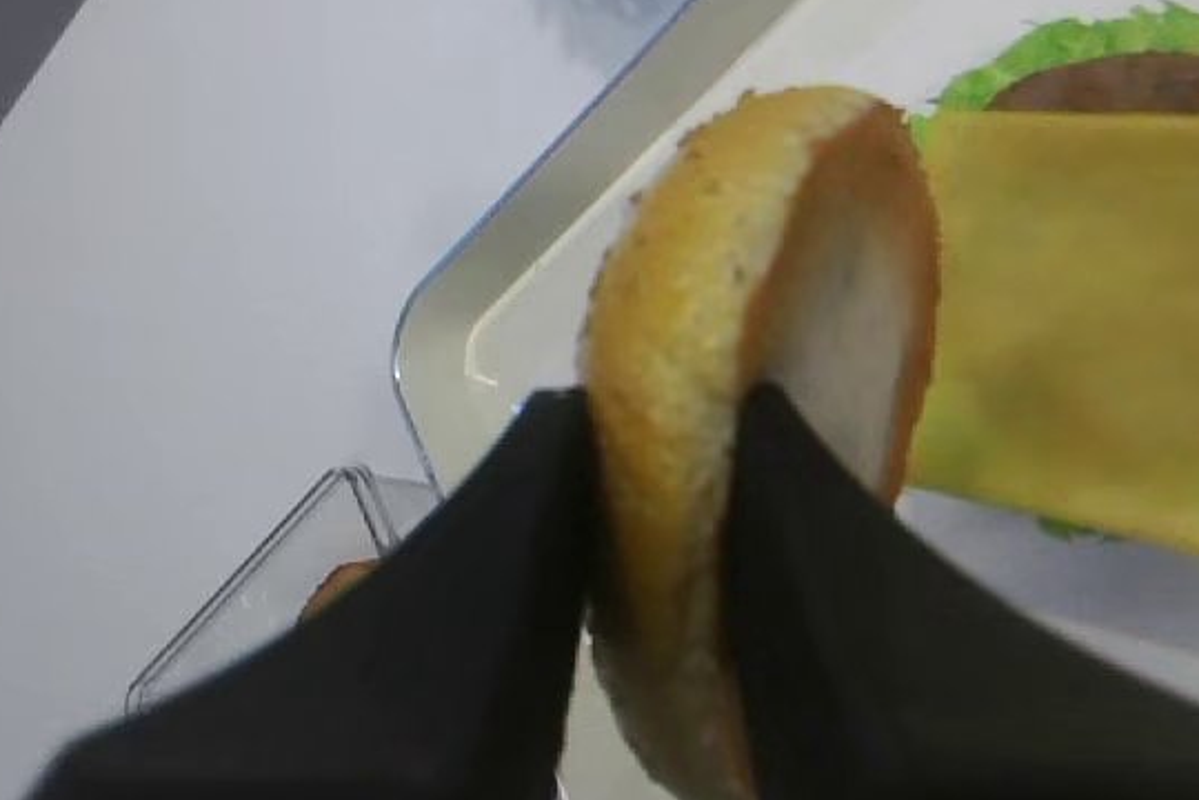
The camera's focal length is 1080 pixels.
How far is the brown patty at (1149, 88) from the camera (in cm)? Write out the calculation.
Physical size ≈ 1.2 cm
Endpoints: (1149, 111), (1150, 53)
Size in pixels = sqrt((1150 - 1149)^2 + (111 - 53)^2) = 58 px
Depth = focal length * physical size / size in pixels = 1080 * 1.2 / 58 = 22.3 cm
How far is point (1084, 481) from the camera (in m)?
0.21
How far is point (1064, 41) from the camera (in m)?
0.25
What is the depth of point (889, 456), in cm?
16.6
